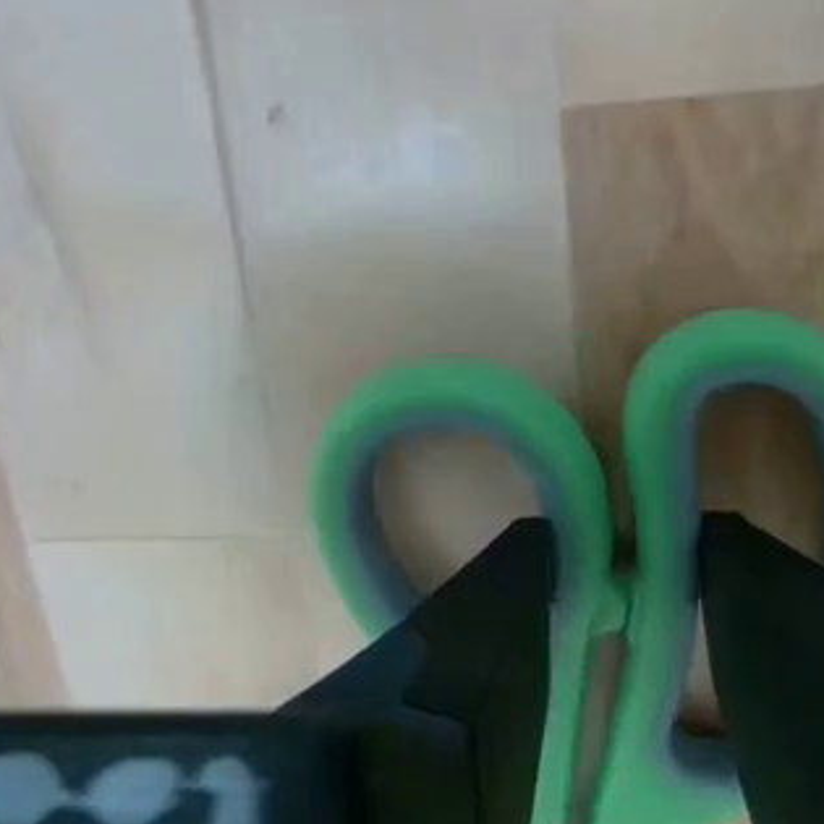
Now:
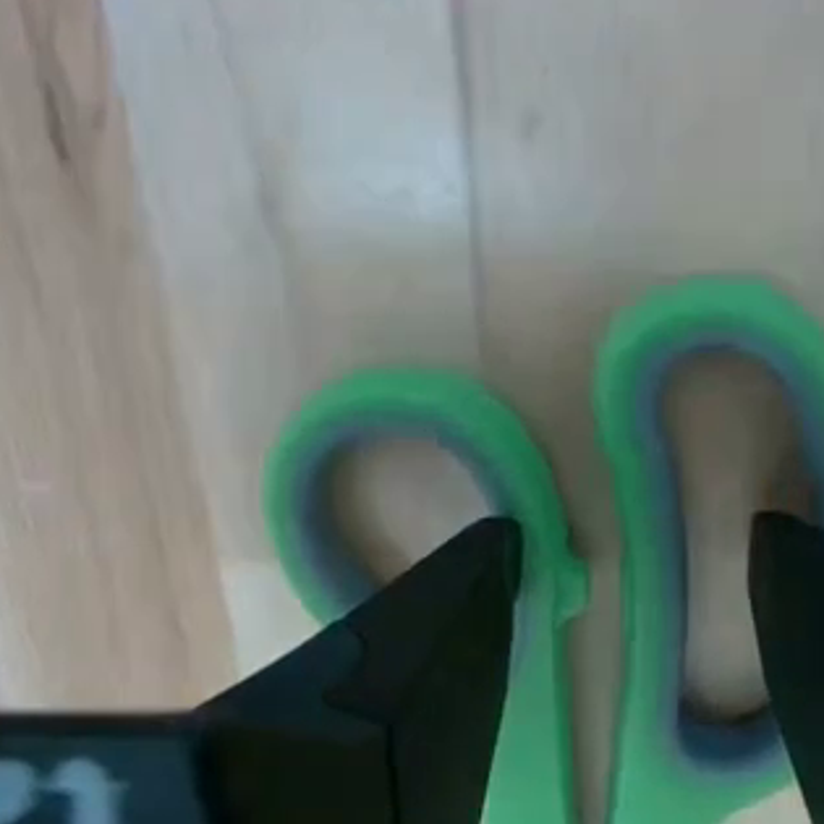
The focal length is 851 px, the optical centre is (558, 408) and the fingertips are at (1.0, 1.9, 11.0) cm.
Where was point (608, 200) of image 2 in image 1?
[356, 183]
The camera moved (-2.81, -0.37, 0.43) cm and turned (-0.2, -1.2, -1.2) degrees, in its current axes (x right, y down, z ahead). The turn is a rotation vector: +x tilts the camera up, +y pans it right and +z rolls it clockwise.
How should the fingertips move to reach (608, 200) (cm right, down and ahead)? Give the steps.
In image 1: (356, 183)
Lens distortion: small
Corrected for the turn = (356, 183) rotated by (0.2, 1.2, 1.2) degrees = (379, 177)
Disparity in x = 379 - 608 = -229 px
Pixels from centre = 379 - 558 = -179 px
Depth = (focal length · move right - pixels from centre · move ahead) / disparity = (851 · (-2.81) - (-179) · 0.43) / (-229) = (-2391.31 - (-76.97)) / (-229) = -2314.34 / (-229) = 10.1 cm
Right of the camera = (x - centre x) · depth / focal length = (608 - 558) · 10.1 / 851 = 0.6 cm
Down from the camera = (y - centre y) · depth / focal length = (200 - 408) · 10.1 / 851 = -2.5 cm
From the fingertips = (right, down, depth) - fingertips = (0.6, -2.5, 10.1) - (1.0, 1.9, 11.0) = (-0.4, -4.4, -0.9) cm
Would the fingertips close on that exact spot? no
